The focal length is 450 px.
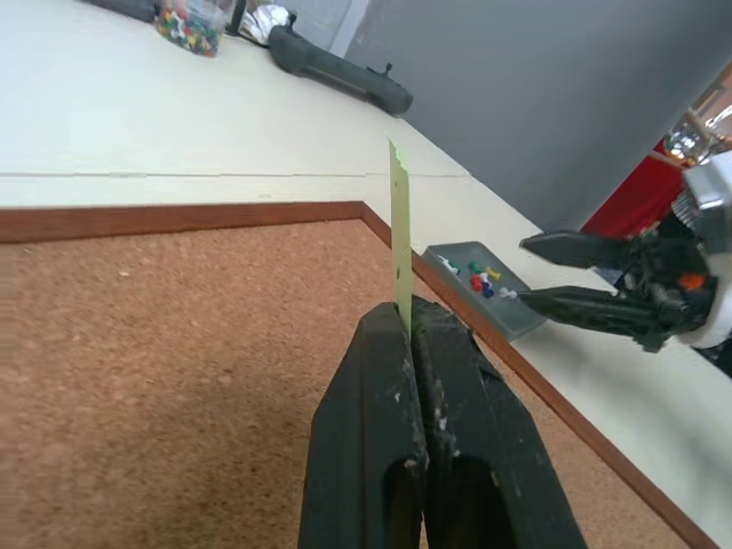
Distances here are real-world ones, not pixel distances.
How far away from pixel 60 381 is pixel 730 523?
382 millimetres

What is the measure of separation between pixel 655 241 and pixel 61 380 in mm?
303

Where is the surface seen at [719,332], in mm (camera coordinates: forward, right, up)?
(262, 210, -32)

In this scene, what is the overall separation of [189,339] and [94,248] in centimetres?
5.3

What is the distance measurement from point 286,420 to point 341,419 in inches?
3.92

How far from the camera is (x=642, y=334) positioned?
280 millimetres

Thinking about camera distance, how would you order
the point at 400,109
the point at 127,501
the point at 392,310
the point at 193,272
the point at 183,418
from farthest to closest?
the point at 400,109
the point at 193,272
the point at 183,418
the point at 127,501
the point at 392,310

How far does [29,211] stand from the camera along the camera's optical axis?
0.165 m

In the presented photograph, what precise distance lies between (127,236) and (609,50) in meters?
0.924

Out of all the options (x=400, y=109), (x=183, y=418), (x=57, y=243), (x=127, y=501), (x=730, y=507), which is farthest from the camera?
(x=400, y=109)

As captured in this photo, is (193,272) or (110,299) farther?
(193,272)

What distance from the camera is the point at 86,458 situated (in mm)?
116

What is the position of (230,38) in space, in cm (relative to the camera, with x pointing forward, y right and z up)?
(59.3, -18.1, 32.1)

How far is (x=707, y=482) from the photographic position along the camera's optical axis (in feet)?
1.017

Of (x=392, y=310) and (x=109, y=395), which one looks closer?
(x=392, y=310)

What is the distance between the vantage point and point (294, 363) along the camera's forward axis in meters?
0.177

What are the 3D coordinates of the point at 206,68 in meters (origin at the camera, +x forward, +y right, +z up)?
(0.452, -0.162, 0.214)

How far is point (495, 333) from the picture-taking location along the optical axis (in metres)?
0.279

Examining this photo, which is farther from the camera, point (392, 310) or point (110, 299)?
point (110, 299)

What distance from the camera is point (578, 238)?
1.007 ft

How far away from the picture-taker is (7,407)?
0.116 m

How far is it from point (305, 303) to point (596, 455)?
0.570 ft

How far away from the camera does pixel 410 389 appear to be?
0.065 m
